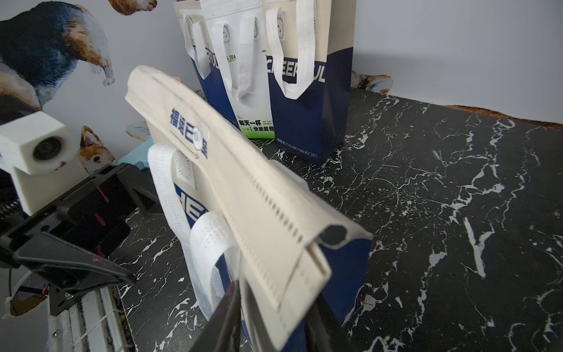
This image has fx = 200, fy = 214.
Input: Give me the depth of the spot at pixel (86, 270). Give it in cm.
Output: 14.7 cm
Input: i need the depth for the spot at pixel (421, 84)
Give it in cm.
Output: 47.6 cm
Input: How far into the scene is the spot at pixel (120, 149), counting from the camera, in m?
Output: 0.636 m
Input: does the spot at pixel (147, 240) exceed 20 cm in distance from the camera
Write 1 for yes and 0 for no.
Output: 1
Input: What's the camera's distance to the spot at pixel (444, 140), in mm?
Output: 382 mm
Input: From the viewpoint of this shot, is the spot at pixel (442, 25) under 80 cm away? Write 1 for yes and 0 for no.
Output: 1
